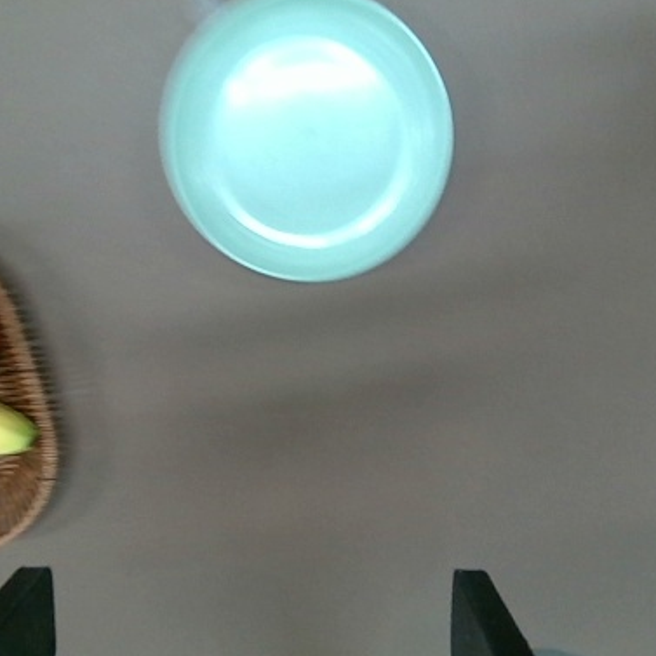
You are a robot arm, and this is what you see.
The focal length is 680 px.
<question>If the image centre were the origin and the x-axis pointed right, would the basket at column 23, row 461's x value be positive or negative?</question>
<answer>negative</answer>
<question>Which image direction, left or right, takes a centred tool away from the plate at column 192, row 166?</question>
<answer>right</answer>
